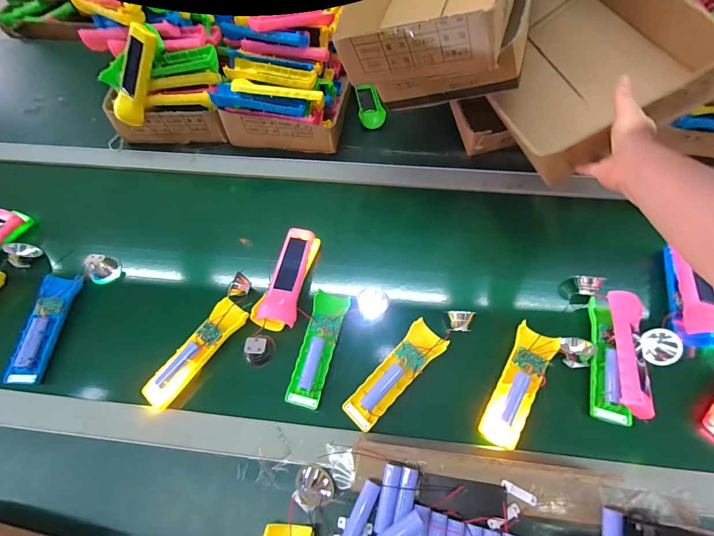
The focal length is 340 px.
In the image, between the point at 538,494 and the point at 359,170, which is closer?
the point at 538,494

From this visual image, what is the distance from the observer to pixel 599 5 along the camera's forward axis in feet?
1.824

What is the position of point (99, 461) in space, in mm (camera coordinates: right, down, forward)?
(-316, 237, 419)

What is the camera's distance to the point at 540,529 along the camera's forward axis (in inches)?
14.27

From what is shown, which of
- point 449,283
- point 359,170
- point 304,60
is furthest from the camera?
point 449,283

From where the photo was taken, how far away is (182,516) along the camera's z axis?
0.392 meters

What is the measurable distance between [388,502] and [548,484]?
180 mm

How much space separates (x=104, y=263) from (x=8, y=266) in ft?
0.463

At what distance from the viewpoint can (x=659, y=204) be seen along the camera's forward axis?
299 millimetres

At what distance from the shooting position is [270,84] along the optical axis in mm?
586

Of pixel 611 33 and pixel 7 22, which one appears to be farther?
pixel 7 22

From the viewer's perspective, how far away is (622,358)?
16.21 inches

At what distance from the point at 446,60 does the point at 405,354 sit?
377 mm

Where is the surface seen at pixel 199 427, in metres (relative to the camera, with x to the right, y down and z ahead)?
(-0.212, 0.213, 0.459)

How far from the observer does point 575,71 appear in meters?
0.541

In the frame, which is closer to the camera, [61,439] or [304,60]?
[61,439]

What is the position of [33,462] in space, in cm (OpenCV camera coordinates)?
(-39.3, 23.6, 41.7)

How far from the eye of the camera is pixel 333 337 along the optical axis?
458 millimetres

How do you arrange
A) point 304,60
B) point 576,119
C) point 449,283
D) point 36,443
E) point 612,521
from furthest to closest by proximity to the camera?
point 449,283
point 304,60
point 576,119
point 36,443
point 612,521

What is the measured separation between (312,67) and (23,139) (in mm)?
605

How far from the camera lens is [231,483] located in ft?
1.299

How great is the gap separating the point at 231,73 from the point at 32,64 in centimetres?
95.0

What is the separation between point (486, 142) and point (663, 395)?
1.516ft
